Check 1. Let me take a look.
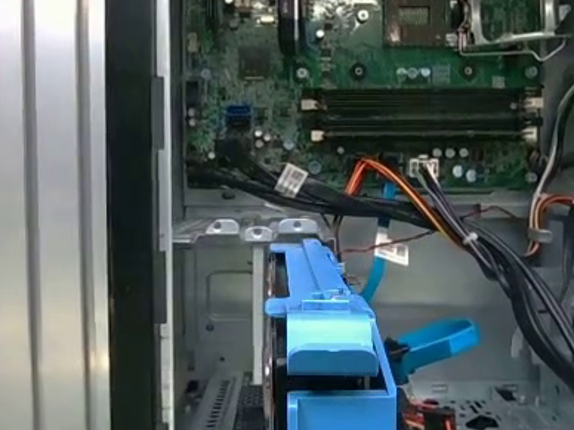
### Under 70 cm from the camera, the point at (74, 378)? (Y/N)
Y.

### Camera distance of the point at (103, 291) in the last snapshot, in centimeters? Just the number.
43.1

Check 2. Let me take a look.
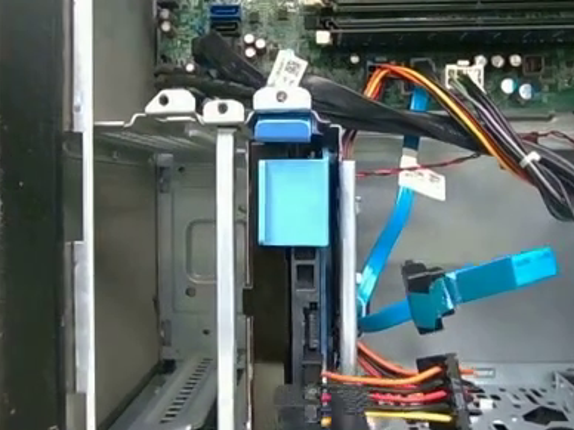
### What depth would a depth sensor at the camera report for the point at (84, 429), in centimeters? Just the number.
17.6

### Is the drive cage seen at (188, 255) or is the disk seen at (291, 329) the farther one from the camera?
drive cage

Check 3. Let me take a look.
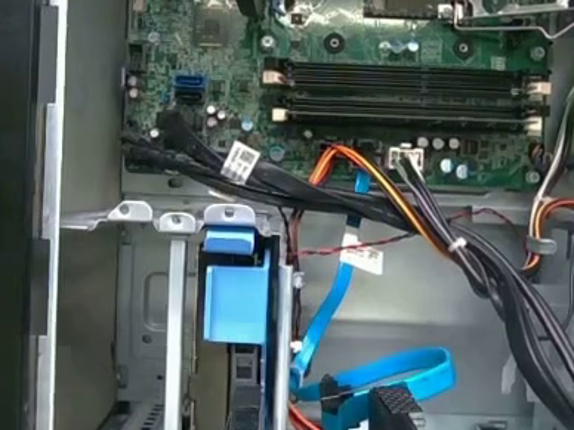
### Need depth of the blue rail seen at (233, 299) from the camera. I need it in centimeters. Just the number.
20.3

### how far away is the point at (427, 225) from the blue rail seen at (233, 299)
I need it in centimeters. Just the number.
12.3

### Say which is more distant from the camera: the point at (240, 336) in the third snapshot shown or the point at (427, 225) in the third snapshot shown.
point at (427, 225) in the third snapshot shown

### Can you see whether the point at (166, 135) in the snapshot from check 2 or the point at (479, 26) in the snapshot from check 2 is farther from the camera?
point at (479, 26) in the snapshot from check 2

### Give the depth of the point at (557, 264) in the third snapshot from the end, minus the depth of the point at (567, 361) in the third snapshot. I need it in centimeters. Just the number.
12.2

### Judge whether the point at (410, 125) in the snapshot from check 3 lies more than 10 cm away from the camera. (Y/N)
Y.

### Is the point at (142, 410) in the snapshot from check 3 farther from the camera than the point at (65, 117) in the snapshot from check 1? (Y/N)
N.

